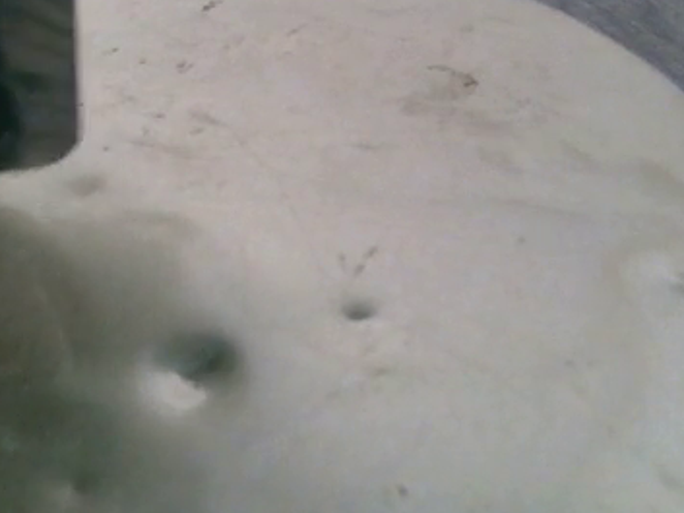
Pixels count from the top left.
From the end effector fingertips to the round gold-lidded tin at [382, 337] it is 5 cm.
